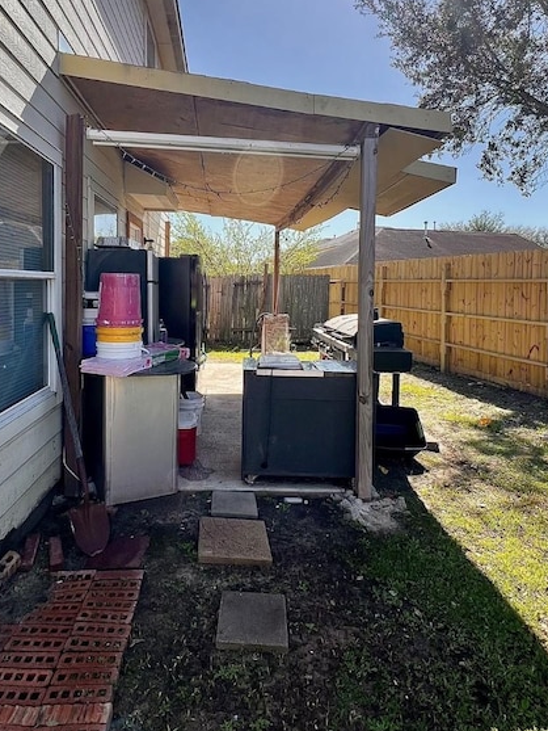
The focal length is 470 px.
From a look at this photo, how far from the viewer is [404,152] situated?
13.6 feet

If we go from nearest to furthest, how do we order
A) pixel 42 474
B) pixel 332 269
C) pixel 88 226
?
pixel 42 474
pixel 88 226
pixel 332 269

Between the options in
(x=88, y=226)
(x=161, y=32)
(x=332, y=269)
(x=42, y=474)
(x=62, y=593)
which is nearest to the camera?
(x=62, y=593)

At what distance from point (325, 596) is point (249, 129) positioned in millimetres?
3688

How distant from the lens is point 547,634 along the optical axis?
2.60m

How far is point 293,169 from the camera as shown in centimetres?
473

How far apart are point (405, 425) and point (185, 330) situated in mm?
2625

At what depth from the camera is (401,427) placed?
15.7ft

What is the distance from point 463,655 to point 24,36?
3.97 metres

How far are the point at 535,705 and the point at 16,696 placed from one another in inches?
80.3

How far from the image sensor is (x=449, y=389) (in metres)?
8.04

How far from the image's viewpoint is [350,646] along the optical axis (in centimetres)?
240

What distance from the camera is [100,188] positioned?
165 inches

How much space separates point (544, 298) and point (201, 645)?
22.3 ft

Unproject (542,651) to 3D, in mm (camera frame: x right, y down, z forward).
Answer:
(1200, 1265, 2482)

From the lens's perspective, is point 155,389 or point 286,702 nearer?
point 286,702

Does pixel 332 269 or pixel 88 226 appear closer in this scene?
pixel 88 226

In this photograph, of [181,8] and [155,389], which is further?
[181,8]

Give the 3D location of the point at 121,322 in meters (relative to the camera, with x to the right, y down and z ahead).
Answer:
(-1.09, -0.32, 3.24)

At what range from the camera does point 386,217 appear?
22.9ft

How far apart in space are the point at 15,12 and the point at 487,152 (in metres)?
10.7

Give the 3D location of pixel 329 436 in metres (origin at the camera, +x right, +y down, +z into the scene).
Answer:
(0.43, 0.53, 4.00)

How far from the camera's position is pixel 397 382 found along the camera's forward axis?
4.89 m
